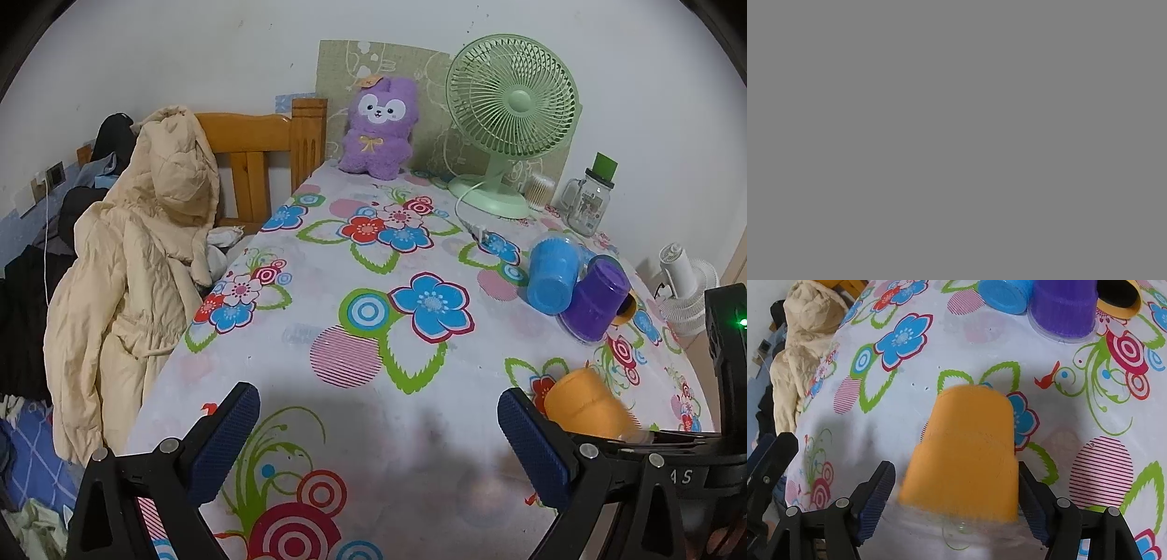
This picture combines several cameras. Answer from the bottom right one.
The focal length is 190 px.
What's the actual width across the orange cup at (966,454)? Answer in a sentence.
A gripper closing on the orange cup at (966,454) needs an opening of about 50 mm.
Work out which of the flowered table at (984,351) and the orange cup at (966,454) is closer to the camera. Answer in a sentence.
Of the two, the flowered table at (984,351) and the orange cup at (966,454), the one nearest the camera is the orange cup.
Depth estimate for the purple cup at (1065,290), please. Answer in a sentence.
The camera is separated from the purple cup at (1065,290) by 100 mm.
